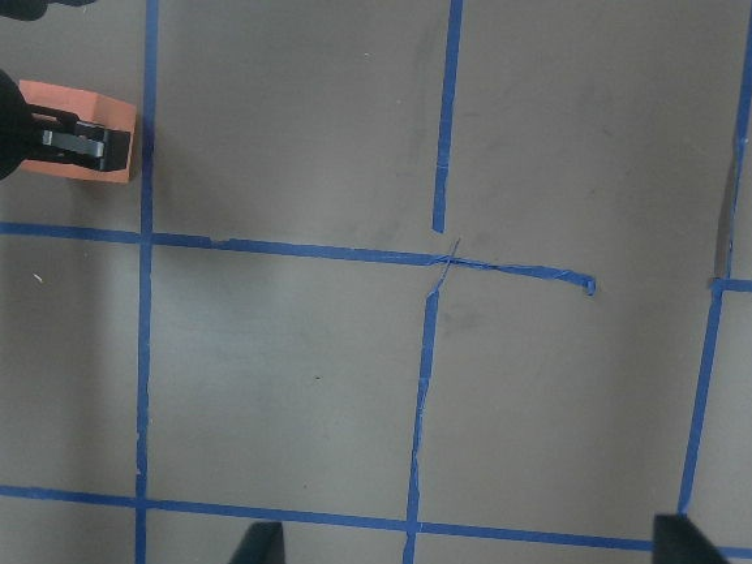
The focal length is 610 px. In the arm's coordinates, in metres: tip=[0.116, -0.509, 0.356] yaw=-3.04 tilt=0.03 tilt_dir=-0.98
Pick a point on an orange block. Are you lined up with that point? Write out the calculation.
Orange block: at (94, 107)
Spot straight below the gripper: (443, 348)
Gap right in the picture ≈ -0.250 m
Gap up in the picture ≈ 0.190 m
Picture right, in the arm's axes = (cos(yaw), sin(yaw)) = (cos(-3.04), sin(-3.04)) = (-0.995, -0.101)
Picture up, in the arm's axes = (-sin(yaw), cos(yaw)) = (0.101, -0.995)
Move = gap right × picture right + gap up × picture up = -0.250 × (-0.995, -0.101) + 0.190 × (0.101, -0.995) = (0.268, -0.164) m
Goal = tip + move = (0.116, -0.509) + (0.268, -0.164) = (0.384, -0.673) m
Length of the move = √(0.268² + (-0.164)²) = 0.314 m
Lined up (within 0.02 m)? 0.314 ≥ 0.02, so no
